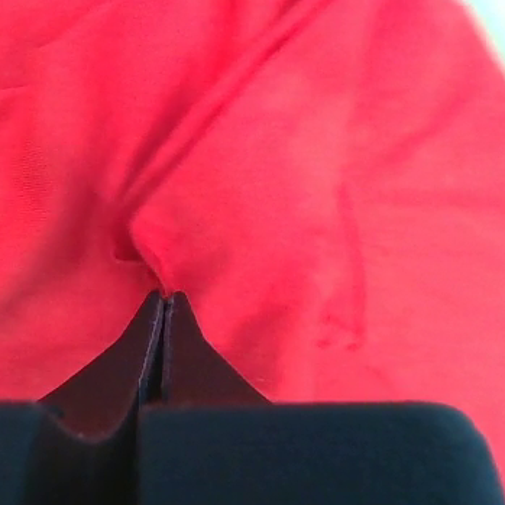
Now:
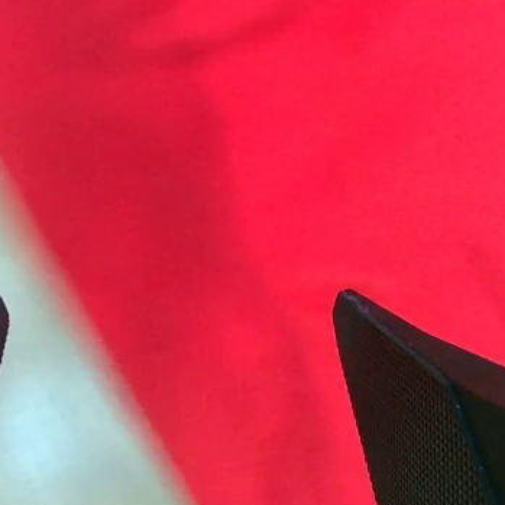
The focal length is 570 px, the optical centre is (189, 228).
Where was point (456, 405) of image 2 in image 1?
on the gripper
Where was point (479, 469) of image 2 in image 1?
on the gripper
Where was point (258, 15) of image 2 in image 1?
[22, 277]
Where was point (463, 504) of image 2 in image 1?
on the gripper
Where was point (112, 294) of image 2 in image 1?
out of view
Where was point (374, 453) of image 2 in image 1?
on the gripper
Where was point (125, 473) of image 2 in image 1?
out of view
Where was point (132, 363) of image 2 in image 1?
out of view
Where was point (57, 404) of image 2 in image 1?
out of view
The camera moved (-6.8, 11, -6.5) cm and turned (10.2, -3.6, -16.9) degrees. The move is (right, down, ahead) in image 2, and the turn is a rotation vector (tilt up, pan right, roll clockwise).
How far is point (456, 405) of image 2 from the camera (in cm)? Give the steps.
Match in image 1: it moves with the camera, so can't triangulate
Depth ~ 8.2 cm
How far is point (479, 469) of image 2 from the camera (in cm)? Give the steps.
Match in image 1: it moves with the camera, so can't triangulate
Depth ~ 7.6 cm
